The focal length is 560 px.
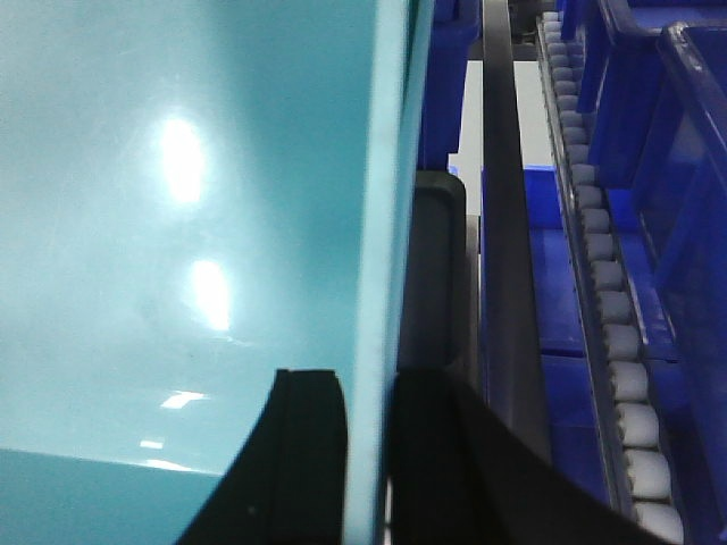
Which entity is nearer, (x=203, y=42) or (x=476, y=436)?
(x=476, y=436)

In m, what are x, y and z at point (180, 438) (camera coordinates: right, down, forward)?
(-0.071, 0.073, 0.222)

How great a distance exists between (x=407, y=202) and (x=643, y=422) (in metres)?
0.376

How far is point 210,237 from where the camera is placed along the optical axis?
0.698 ft

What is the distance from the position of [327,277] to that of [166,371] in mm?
72

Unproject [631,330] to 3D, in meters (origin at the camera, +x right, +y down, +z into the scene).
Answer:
(0.221, 0.064, 0.462)

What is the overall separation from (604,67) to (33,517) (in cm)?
51.1

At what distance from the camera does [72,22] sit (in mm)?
205

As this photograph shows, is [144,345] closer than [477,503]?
No

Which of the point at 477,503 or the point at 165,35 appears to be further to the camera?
the point at 165,35

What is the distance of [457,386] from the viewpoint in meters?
0.101

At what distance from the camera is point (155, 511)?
0.219 metres

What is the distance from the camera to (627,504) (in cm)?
36.5

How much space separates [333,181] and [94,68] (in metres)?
0.095

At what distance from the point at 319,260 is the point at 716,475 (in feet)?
0.952

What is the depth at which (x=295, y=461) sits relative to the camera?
0.082 metres

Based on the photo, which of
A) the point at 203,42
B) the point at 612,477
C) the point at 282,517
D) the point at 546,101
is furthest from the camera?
the point at 546,101

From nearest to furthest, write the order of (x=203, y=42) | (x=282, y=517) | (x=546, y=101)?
(x=282, y=517) < (x=203, y=42) < (x=546, y=101)

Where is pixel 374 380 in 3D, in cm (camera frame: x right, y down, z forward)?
(0.2, 2.2, 9.5)

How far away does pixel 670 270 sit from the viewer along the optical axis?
0.403 metres

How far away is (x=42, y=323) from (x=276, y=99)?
125 mm

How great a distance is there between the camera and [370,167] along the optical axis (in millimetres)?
108

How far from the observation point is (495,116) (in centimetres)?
59.8
